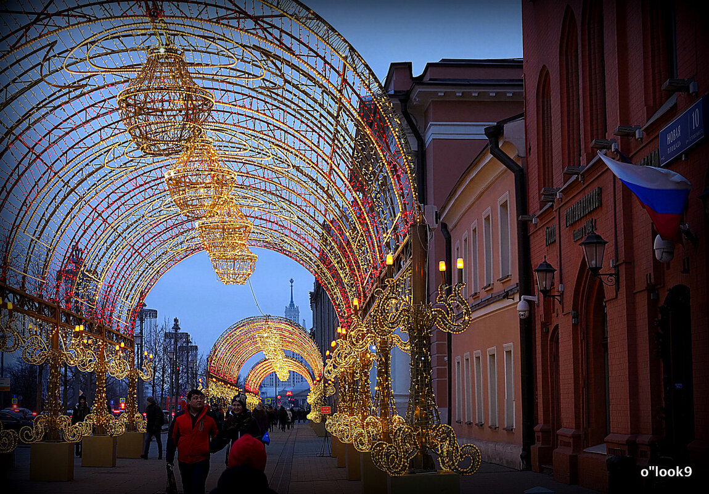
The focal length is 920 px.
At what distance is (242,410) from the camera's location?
17.3 meters

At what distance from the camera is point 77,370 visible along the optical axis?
70688 millimetres

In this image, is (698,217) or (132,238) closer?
(698,217)

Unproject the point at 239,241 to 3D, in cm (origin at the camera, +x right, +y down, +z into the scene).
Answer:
(-418, -20, 3347)

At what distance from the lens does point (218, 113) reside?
30719mm

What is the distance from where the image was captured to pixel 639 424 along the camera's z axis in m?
13.7

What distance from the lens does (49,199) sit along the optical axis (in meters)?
32.5

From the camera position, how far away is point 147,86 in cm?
1869

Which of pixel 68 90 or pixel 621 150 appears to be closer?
pixel 621 150

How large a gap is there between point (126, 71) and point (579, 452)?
13880 mm

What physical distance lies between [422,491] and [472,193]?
1608 cm

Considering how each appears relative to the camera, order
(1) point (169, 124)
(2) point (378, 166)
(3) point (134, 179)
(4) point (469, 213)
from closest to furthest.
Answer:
(1) point (169, 124) → (2) point (378, 166) → (4) point (469, 213) → (3) point (134, 179)

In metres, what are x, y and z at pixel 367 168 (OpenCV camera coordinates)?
(0.37, -2.16, 25.44)

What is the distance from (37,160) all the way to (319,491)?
14.9 metres

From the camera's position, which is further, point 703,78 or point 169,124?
point 169,124

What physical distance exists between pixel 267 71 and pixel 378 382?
28.4ft

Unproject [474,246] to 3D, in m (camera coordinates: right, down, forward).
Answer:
(3.60, -0.02, 27.61)

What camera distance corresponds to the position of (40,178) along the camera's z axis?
28344 millimetres

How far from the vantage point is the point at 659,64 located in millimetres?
13133

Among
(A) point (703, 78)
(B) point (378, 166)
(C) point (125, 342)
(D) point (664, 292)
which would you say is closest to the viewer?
(A) point (703, 78)

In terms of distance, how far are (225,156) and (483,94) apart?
9545 millimetres

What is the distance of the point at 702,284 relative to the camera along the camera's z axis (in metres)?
11.1

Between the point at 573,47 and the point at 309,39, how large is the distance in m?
5.87
